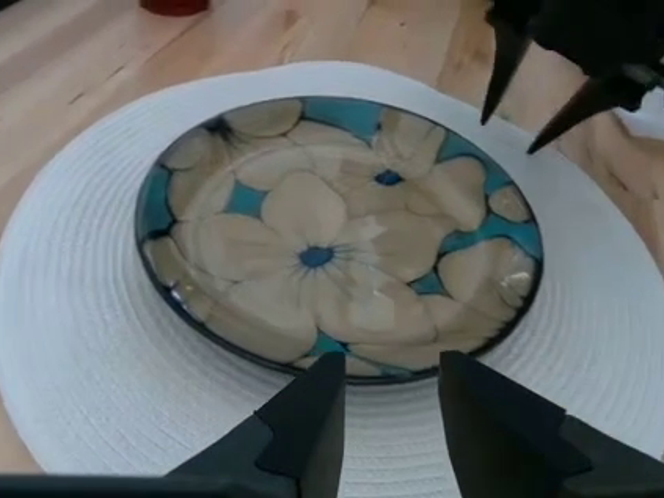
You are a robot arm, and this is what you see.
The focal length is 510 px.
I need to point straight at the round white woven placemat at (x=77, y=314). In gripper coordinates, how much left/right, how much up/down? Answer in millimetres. Shift 138 mm to the left and 38 mm down.
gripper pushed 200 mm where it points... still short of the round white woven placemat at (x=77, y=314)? no
